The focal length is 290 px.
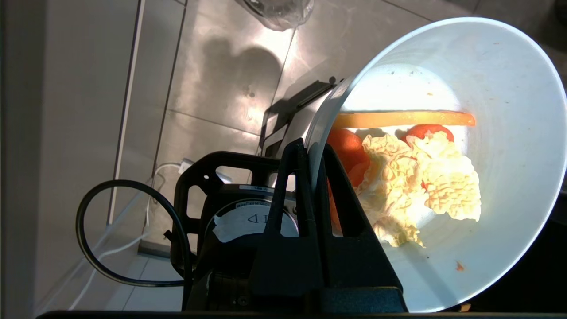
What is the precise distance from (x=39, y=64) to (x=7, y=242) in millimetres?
240

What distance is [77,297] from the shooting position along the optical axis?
65.9 centimetres

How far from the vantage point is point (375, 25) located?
101.4 cm

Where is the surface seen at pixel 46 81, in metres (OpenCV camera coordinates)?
(-0.312, -0.109, 0.373)

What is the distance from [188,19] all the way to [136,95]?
42.6 centimetres

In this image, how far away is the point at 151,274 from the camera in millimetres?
1136

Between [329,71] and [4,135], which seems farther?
[329,71]

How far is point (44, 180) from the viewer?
425 millimetres

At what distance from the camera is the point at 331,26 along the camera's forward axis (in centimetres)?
100.6

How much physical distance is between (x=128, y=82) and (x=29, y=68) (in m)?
0.297

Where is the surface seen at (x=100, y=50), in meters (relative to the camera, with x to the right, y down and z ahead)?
(-0.309, -0.193, 0.480)

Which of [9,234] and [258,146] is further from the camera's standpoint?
[258,146]

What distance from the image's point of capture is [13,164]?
13.92 inches

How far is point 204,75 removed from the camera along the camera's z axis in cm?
103.7

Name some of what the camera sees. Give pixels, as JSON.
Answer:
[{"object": "dish", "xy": [509, 133]}, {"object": "scraps", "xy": [421, 181]}]

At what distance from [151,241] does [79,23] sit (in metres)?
1.067

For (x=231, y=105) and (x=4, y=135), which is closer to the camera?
(x=4, y=135)

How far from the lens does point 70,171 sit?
0.487m
